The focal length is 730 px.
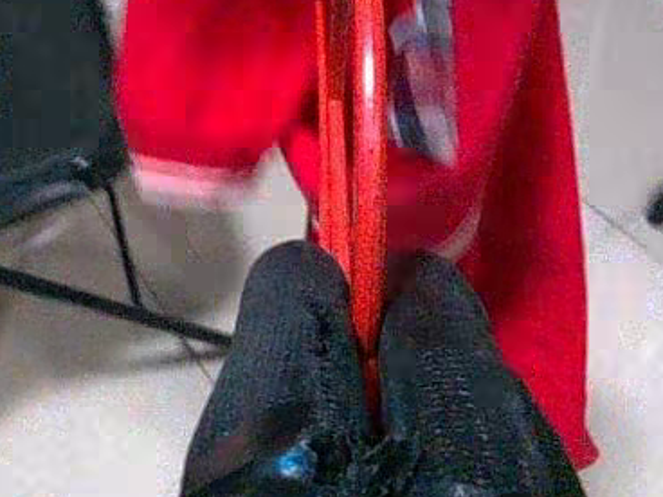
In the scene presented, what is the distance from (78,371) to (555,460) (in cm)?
96.3

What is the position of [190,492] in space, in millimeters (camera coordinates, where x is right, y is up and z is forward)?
(-12, -21, 63)

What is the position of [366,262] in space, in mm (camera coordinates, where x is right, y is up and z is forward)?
(4, -1, 77)

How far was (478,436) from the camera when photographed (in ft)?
0.20

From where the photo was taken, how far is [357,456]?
6.1 centimetres

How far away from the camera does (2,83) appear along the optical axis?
0.74m

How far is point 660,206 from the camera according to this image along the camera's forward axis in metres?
0.91

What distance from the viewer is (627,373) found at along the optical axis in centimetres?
83.6

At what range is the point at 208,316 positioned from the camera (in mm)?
963

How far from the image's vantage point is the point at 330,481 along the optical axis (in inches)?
2.32

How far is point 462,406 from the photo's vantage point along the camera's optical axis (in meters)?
0.06

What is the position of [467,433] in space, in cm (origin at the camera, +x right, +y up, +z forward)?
(1.1, -1.5, 6.2)

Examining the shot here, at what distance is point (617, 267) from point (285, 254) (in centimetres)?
88.9

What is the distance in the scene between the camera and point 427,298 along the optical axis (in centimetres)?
7.6
